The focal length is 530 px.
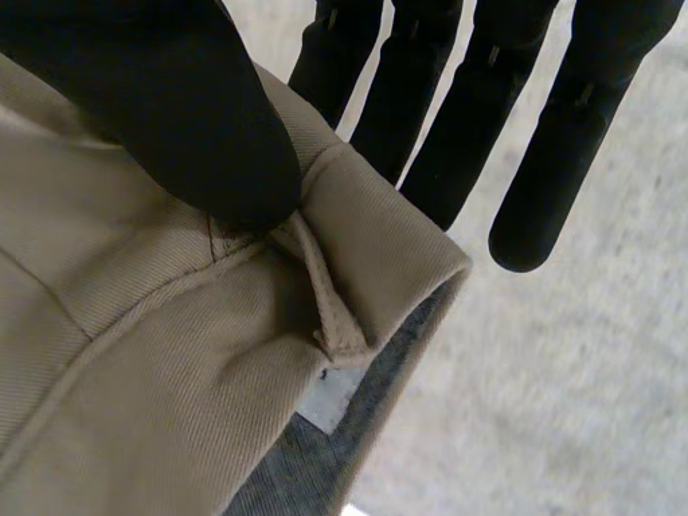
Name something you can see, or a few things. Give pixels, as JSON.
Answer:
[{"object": "waistband", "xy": [374, 223]}, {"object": "small white label", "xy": [328, 406]}]

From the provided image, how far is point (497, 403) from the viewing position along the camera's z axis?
1.626 ft

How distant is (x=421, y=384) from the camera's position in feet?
1.678

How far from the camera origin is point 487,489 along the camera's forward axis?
52.0 centimetres

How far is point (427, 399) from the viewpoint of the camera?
0.513 m

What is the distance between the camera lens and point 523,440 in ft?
1.635

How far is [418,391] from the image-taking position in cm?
51.4

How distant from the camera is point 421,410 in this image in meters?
0.517

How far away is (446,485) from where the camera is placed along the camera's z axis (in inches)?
20.89
